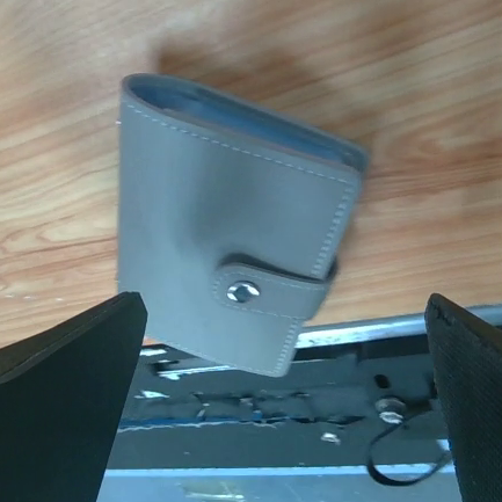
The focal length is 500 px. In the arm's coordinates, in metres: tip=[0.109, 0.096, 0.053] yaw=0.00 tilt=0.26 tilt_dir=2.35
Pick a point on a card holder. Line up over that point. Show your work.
Card holder: at (240, 182)
Spot straight below the gripper: (289, 270)
Error right in the image ≈ -0.014 m
Error up in the image ≈ 0.031 m
Image right, in the arm's axes = (cos(yaw), sin(yaw)) = (cos(0.00), sin(0.00)) = (1.000, 0.000)
Image up, in the arm's axes = (-sin(yaw), cos(yaw)) = (0.000, 1.000)
Move = error right * image right + error up * image up = -0.014 * (1.000, 0.000) + 0.031 * (0.000, 1.000) = (-0.014, 0.031) m
New position = tip + move = (0.109, 0.096) + (-0.014, 0.031) = (0.095, 0.127) m
Distance to move = sqrt((-0.014)^2 + 0.031^2) = 0.034 m
Already lined up (within 0.02 m)? 0.034 >= 0.02, so no
